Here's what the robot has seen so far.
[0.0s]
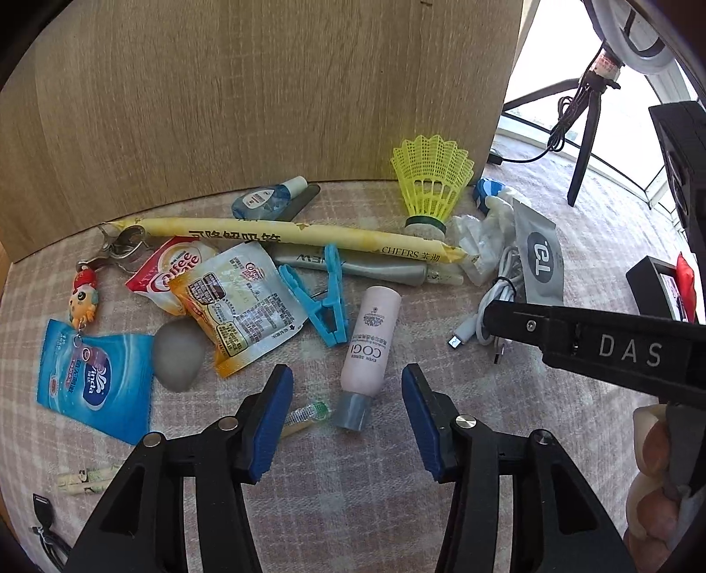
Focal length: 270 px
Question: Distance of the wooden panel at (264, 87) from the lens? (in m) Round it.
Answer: 0.14 metres

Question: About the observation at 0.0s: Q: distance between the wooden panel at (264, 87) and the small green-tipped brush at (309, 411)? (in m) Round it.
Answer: 0.21 metres

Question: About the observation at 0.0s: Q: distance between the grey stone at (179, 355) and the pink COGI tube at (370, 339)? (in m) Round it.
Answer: 0.11 metres

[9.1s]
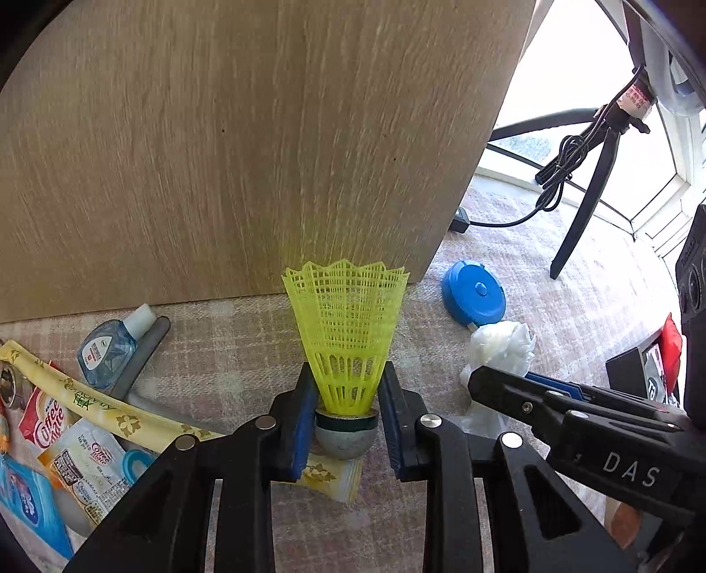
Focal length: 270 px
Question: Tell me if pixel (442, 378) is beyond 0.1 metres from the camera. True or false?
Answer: true

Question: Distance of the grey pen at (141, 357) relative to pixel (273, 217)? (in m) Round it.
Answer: 0.11 metres

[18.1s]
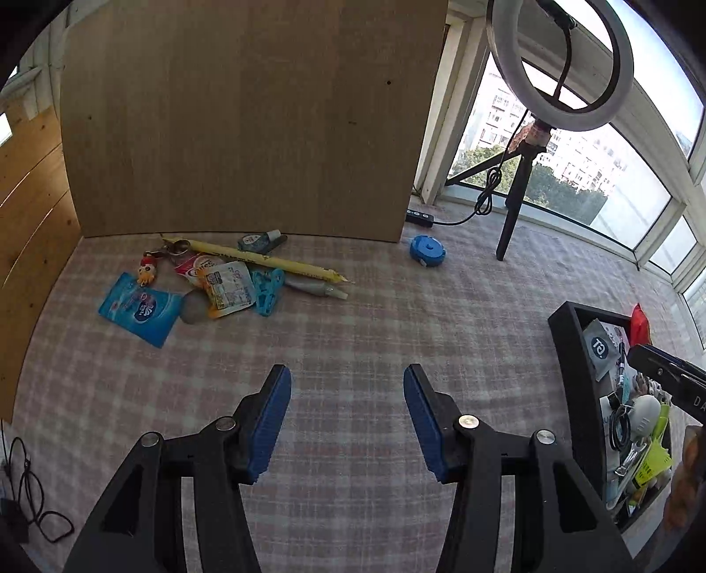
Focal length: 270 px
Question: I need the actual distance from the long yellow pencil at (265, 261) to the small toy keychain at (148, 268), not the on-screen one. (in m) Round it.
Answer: 0.18 metres

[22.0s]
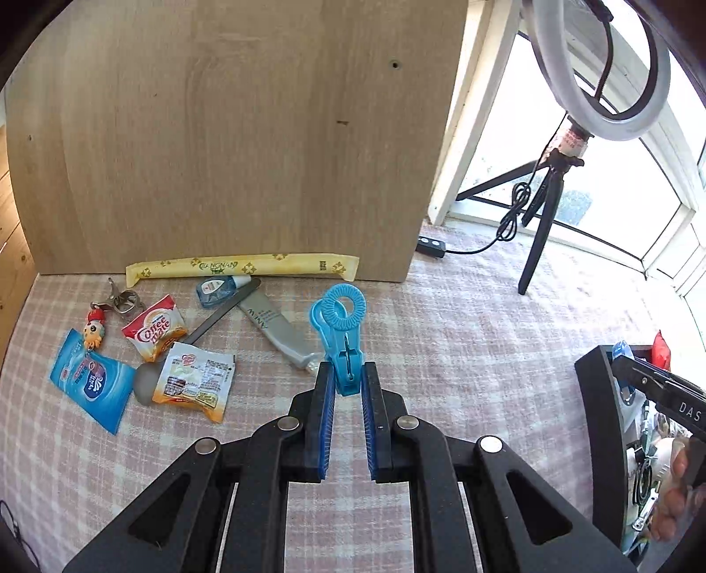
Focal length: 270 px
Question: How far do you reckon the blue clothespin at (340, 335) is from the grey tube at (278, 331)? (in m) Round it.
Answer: 0.15 metres

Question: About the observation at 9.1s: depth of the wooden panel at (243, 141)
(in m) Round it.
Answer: 0.08 metres

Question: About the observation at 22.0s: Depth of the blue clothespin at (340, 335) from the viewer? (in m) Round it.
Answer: 0.13 metres

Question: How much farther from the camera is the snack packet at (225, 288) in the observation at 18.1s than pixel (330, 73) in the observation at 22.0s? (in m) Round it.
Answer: 0.14 metres

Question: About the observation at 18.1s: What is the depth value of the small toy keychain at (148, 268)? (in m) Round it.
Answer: 0.31 metres

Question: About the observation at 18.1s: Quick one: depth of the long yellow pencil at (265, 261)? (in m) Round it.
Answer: 0.32 metres

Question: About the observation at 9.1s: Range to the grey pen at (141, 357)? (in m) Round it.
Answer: 0.12 metres

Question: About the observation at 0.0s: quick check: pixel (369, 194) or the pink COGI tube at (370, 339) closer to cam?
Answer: the pink COGI tube at (370, 339)

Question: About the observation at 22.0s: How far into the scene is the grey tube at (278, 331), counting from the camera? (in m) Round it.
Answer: 0.26 metres

